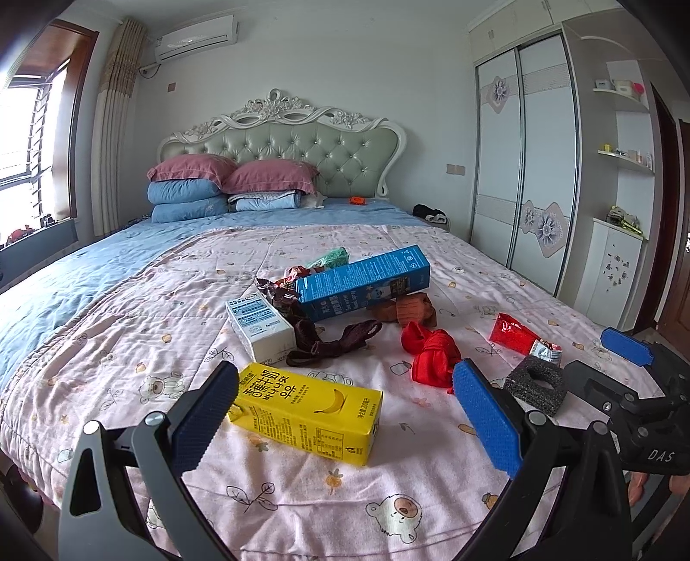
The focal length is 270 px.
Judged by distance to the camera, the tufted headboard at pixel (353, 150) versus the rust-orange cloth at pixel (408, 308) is farther.
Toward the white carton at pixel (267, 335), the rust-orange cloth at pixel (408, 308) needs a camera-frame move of 16 cm to the left, 2 cm down and 7 cm back.
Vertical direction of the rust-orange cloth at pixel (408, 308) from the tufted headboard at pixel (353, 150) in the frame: down
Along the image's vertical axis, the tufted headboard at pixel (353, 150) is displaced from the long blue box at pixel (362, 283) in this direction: up.
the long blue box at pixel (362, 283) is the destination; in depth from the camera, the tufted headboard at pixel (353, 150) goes closer
